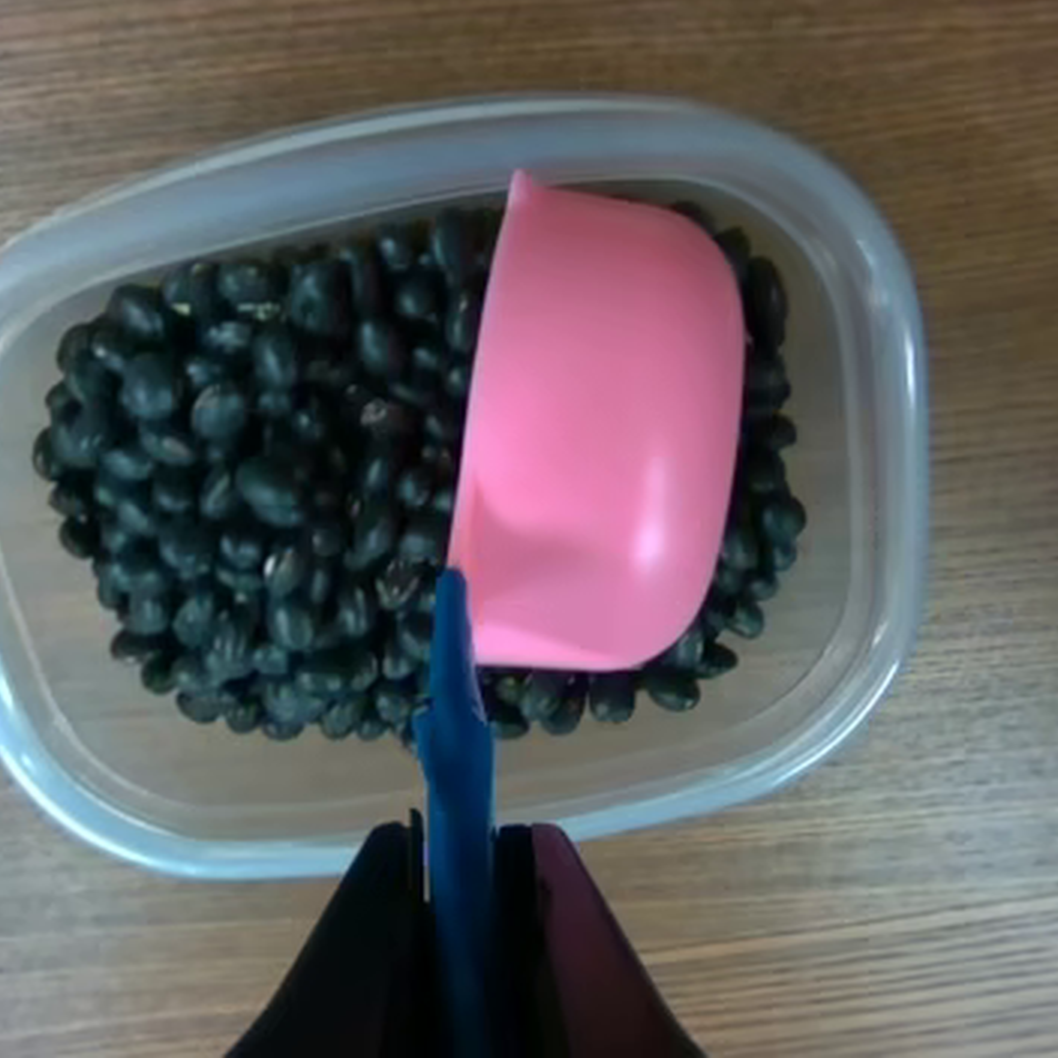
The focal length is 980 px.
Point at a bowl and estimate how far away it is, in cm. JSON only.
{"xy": [199, 801], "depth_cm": 17.7}
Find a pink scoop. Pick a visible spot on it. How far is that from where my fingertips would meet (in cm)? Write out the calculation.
Where the fingertips would meet: pixel (472, 873), depth ≈ 9.5 cm
Pink scoop: pixel (608, 377), depth ≈ 13.4 cm
Ahead = object depth - fingertip depth = 13.4 - 9.5 = 3.9 cm
Right of the fingertips ≈ 1.9 cm
Down from the fingertips ≈ -5.4 cm
Straight-line distance = sqrt(ahead^2 + right^2 + down^2) = sqrt(3.9^2 + 1.9^2 + (-5.4)^2) = 6.9 cm
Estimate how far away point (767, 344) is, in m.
0.166
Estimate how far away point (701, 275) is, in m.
0.140
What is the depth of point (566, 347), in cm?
13.4
